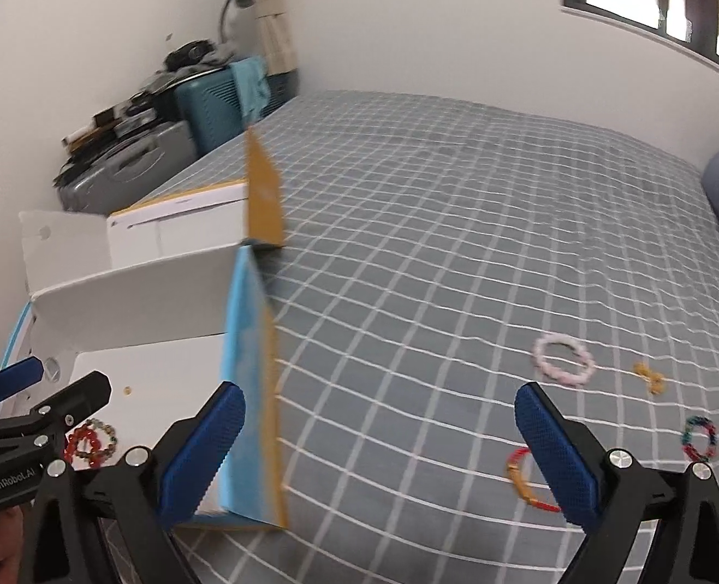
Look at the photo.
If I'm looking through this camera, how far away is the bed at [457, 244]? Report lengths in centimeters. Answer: about 49 cm
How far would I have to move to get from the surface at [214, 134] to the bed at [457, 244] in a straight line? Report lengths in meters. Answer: about 0.90 m
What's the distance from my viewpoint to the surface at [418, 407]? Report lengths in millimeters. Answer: about 294 mm
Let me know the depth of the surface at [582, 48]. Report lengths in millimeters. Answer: about 635 mm
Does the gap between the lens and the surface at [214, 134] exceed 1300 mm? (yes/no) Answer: no
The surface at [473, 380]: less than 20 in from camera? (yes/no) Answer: yes
